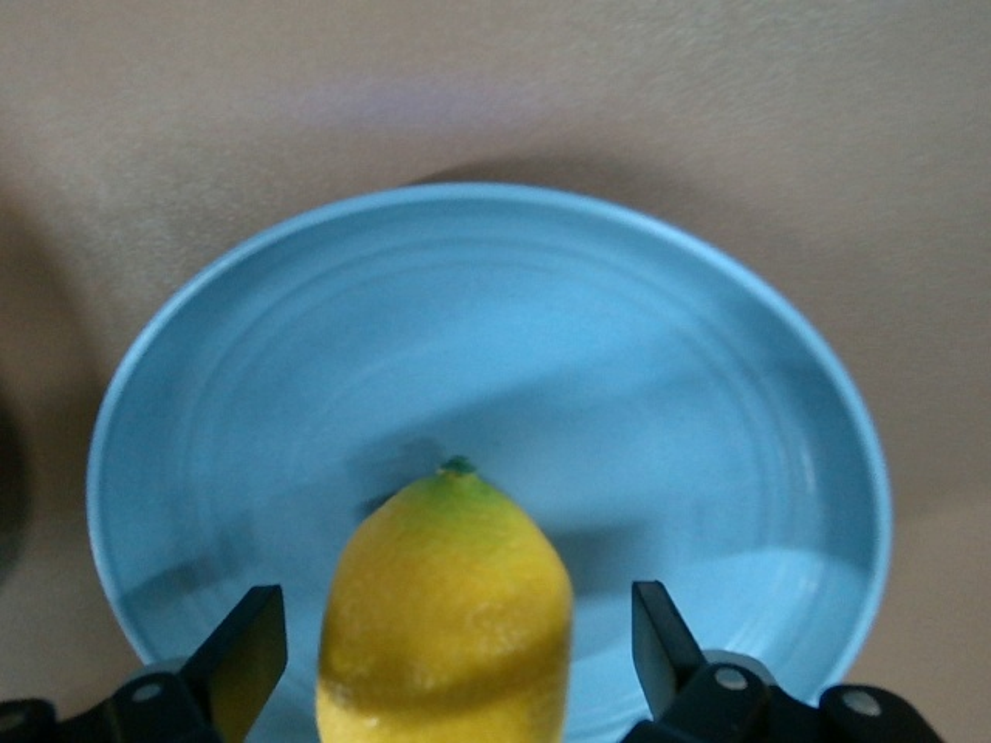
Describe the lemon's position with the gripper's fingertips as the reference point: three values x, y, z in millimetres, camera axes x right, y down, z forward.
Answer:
(0, -6, -43)
